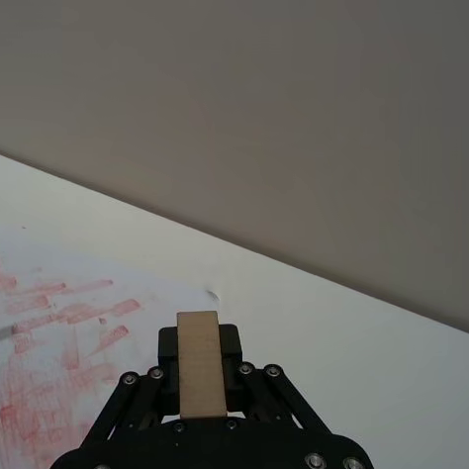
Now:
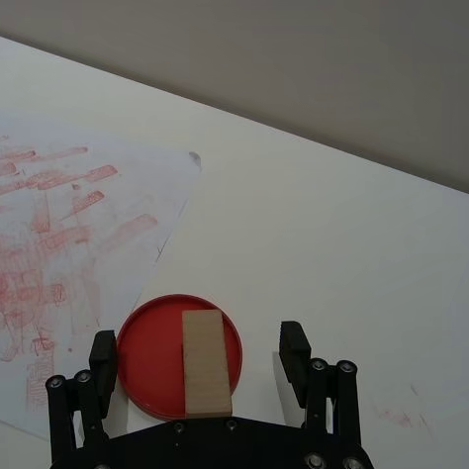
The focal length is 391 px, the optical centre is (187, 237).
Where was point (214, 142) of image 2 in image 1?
[226, 277]
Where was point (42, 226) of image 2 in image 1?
[71, 362]
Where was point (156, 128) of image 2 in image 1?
[174, 261]
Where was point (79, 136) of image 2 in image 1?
[105, 268]
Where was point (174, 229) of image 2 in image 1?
hidden
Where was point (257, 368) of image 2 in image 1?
out of view
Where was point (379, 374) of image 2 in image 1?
out of view
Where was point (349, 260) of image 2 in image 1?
[356, 400]
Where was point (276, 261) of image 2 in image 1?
hidden
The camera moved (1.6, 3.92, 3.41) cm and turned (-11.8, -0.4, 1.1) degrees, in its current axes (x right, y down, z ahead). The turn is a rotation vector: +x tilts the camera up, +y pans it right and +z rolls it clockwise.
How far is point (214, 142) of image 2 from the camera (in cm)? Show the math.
Match in image 1: (226, 277)
Lens distortion: small
With the camera's turn undone = (226, 277) rotated by (11.8, 0.4, -1.1) degrees = (229, 195)
Parallax in y = 195 - 142 = 53 px
Pixels from centre = 195 - 237 = -42 px
Depth = (focal length * move down - pixels from centre * move ahead) / parallax = (391 * 3.92 - (-42) * 3.41) / 53 = (1532.72 - (-143.22)) / 53 = 1675.94 / 53 = 31.6 cm
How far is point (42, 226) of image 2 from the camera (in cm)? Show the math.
Match in image 1: (71, 362)
Lens distortion: small
With the camera's turn undone = (71, 362) rotated by (11.8, 0.4, -1.1) degrees = (80, 279)
Parallax in y = 279 - 226 = 53 px
Pixels from centre = 279 - 237 = 42 px
Depth = (focal length * move down - pixels from centre * move ahead) / parallax = (391 * 3.92 - 42 * 3.41) / 53 = (1532.72 - 143.22) / 53 = 1389.5 / 53 = 26.2 cm
